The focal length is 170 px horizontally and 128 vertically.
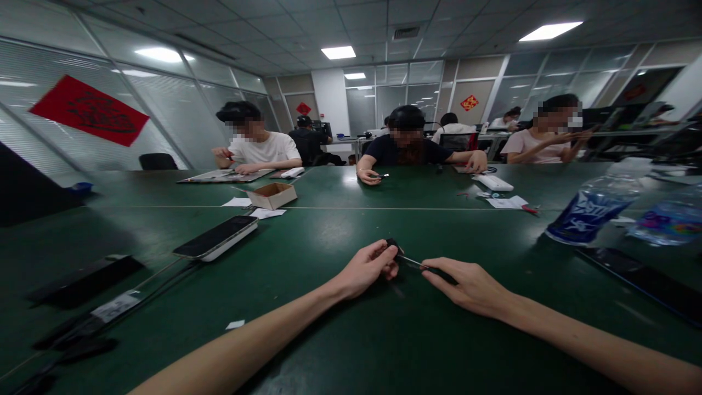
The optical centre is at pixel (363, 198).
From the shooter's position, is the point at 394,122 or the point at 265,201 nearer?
the point at 265,201

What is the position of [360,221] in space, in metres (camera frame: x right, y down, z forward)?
(-0.010, 0.089, 0.500)

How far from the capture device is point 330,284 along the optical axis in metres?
0.245

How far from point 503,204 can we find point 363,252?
537 millimetres

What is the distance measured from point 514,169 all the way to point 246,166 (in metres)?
1.746

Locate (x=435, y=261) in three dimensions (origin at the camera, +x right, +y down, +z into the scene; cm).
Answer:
(11.2, 13.2, 26.8)

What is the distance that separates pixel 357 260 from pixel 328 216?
0.289 meters

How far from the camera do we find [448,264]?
0.254 meters

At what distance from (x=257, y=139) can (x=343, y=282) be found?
4.159 ft

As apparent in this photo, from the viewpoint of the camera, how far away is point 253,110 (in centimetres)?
103.2

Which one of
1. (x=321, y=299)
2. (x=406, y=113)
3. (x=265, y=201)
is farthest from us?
(x=406, y=113)

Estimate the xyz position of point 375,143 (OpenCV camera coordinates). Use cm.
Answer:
(7.1, -44.9, 105.8)

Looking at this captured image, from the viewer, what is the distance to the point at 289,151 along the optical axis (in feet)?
3.894

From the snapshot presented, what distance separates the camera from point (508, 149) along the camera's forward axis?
4.163 feet

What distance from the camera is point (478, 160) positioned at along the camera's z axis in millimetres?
824

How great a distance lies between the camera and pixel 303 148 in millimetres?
2260

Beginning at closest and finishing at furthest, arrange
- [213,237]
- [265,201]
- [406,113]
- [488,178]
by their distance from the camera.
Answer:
1. [213,237]
2. [265,201]
3. [488,178]
4. [406,113]

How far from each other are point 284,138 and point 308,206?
88.3 cm

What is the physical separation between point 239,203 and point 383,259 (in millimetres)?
622

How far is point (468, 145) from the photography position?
84.78 inches

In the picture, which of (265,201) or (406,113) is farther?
(406,113)

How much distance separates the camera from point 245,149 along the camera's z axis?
122.5 centimetres
